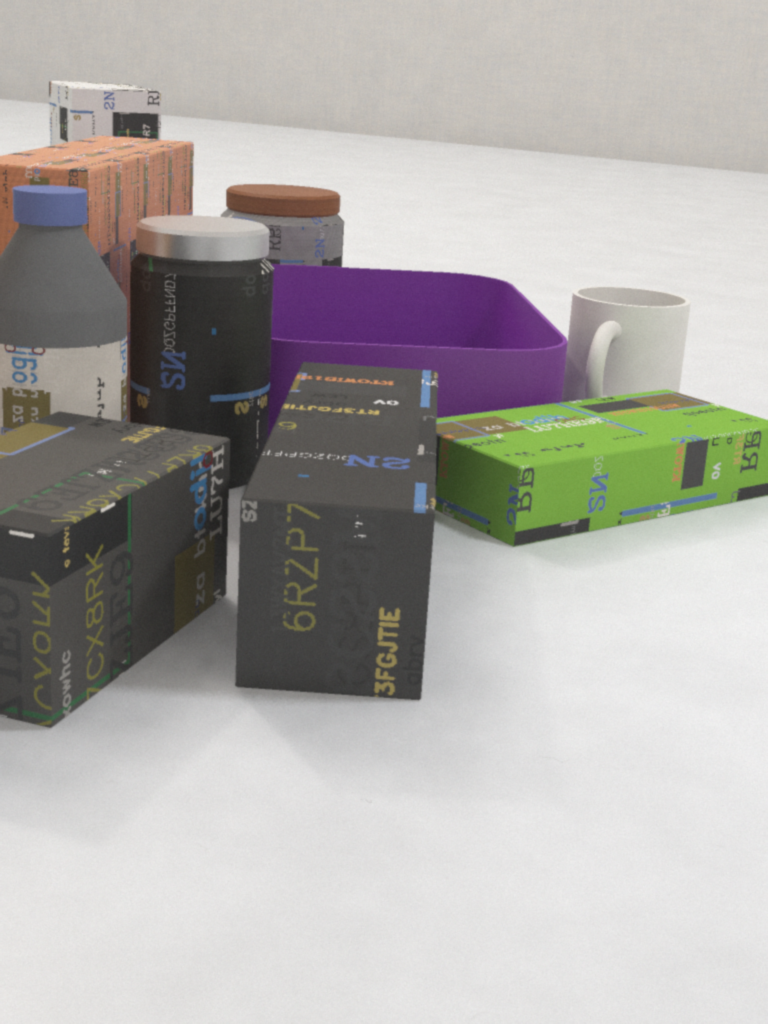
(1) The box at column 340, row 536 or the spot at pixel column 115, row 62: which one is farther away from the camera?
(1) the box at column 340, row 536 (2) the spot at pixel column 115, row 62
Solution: 2
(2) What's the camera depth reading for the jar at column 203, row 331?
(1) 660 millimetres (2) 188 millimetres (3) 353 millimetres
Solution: 1
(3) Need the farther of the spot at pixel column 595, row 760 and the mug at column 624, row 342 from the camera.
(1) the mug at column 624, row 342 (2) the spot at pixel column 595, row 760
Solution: 1
